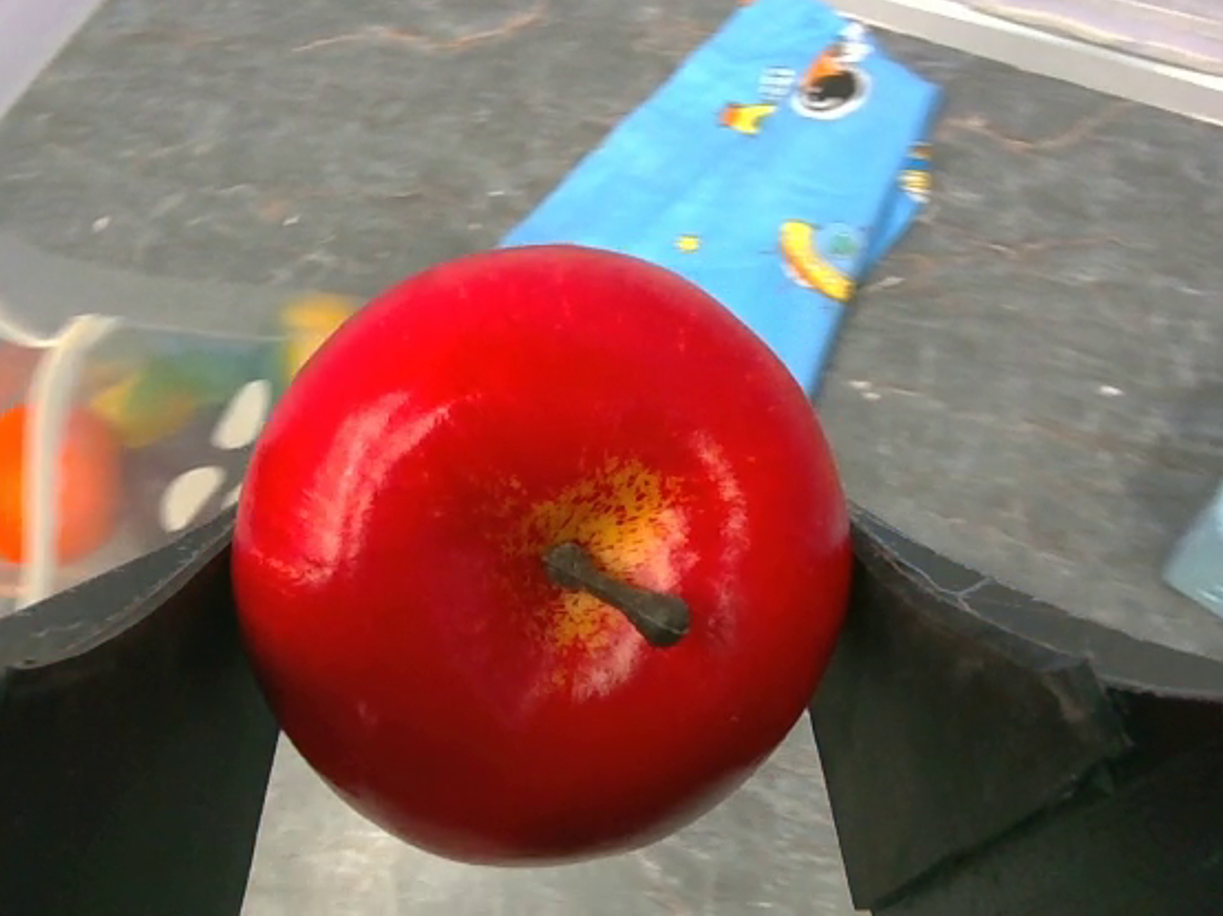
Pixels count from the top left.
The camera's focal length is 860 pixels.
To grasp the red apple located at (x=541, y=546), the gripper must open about 2.8 in.
